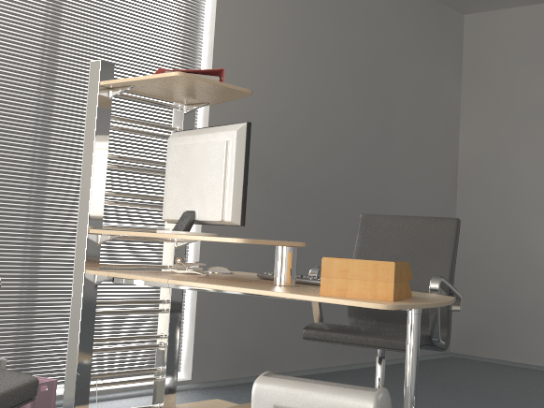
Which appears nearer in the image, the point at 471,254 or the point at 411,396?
the point at 411,396

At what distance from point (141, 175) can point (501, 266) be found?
3588 millimetres

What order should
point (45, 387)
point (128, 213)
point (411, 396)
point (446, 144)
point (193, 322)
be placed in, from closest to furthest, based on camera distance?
point (411, 396), point (45, 387), point (128, 213), point (193, 322), point (446, 144)

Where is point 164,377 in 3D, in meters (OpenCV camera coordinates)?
(-0.46, 0.74, 3.58)

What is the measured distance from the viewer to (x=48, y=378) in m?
3.84

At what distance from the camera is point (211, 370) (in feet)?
16.4

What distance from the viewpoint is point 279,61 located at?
544 cm

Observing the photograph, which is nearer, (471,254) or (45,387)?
(45,387)

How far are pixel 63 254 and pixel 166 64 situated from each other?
1275 millimetres

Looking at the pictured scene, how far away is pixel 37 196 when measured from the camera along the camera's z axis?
4137 millimetres

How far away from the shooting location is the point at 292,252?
2939 millimetres

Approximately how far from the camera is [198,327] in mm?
4916

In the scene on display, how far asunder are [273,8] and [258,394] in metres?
3.24

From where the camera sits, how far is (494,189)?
706 centimetres

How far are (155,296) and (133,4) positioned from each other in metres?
1.65

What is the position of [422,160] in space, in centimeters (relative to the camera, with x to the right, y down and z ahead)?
(123, -36, 683)

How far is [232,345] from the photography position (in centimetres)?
514

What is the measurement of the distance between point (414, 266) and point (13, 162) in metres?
1.99

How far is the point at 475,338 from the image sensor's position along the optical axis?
7093 mm

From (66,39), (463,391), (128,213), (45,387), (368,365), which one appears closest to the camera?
(45,387)

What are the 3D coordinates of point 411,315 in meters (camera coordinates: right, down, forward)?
(0.45, 0.36, 2.69)

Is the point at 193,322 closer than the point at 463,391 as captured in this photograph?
Yes

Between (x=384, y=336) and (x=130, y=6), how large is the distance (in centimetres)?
237
